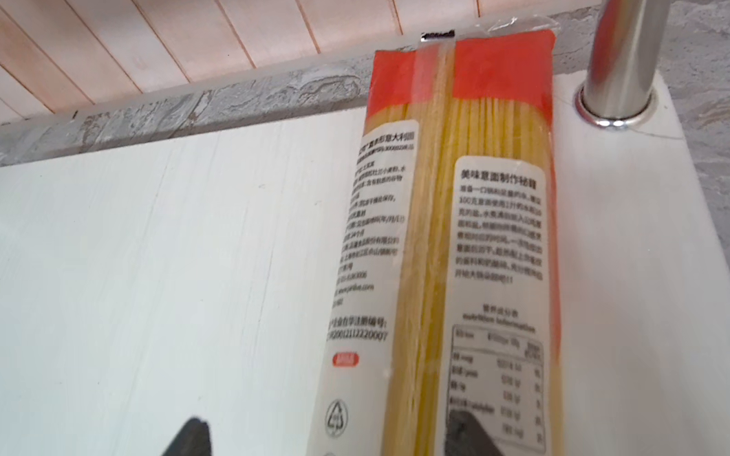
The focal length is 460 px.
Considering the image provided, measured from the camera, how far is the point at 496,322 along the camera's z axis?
0.524 ft

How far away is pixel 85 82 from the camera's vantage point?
465 mm

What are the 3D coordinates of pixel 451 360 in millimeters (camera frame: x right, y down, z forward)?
(26, 39, 156)

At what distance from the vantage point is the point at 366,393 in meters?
0.159

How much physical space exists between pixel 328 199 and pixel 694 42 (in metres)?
0.240

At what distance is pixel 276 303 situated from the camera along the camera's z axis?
218 millimetres

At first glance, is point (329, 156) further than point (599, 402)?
Yes

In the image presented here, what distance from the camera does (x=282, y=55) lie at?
421 mm

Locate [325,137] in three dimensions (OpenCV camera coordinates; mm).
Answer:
(-24, -48, 253)

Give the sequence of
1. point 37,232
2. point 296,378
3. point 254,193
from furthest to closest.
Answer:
point 37,232 > point 254,193 > point 296,378

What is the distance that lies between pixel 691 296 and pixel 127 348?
0.794 ft

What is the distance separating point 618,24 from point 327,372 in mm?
156

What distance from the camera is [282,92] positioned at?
37.5 cm

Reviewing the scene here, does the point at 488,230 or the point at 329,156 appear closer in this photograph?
the point at 488,230

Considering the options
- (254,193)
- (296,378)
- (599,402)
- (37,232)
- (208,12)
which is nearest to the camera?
(599,402)

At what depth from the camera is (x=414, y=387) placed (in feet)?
0.509

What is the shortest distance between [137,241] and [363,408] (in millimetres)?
175

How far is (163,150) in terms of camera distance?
289mm

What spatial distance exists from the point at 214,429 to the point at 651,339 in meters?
0.170

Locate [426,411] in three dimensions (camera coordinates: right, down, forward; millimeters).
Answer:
(18, 52, 152)

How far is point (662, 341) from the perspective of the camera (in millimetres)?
170

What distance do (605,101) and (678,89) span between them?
11.5 cm

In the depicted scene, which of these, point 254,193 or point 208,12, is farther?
point 208,12
